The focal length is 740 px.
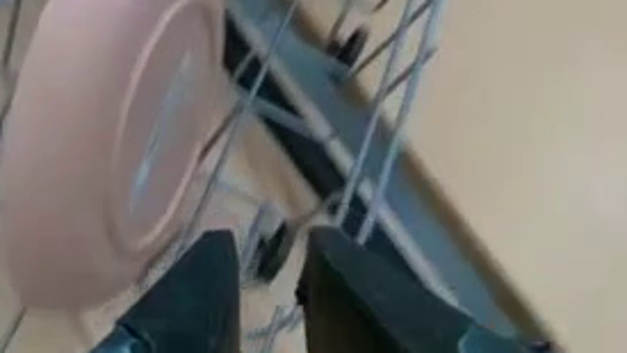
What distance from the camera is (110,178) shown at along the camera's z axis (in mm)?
284

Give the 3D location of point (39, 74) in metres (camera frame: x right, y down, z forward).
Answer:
(-0.098, -0.036, 0.252)

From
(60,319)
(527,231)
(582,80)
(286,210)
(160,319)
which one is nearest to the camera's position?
(160,319)

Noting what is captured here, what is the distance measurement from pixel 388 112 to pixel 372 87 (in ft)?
0.08

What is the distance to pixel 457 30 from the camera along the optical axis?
0.66m

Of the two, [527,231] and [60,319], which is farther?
[527,231]

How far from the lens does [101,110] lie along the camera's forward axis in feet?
0.87

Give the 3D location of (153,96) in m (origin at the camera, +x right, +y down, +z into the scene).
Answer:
(-0.067, -0.033, 0.302)

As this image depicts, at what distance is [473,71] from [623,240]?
0.18 m

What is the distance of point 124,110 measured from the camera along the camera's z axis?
0.28 metres

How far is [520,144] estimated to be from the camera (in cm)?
63.7

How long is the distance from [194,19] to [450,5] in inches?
15.44

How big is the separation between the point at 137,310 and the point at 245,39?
0.48 m

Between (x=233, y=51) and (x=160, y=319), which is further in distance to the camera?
(x=233, y=51)

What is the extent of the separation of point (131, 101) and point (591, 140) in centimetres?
50.0

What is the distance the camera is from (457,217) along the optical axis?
1.896 ft

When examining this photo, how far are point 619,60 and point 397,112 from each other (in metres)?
0.28

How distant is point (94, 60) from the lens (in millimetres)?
260

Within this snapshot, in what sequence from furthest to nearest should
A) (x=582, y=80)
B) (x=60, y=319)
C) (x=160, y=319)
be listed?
1. (x=582, y=80)
2. (x=60, y=319)
3. (x=160, y=319)

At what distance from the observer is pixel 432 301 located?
84mm

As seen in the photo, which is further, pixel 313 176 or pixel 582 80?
pixel 582 80

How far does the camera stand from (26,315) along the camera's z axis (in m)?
0.41

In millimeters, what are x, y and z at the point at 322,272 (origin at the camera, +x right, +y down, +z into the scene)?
(1, 12, 93)
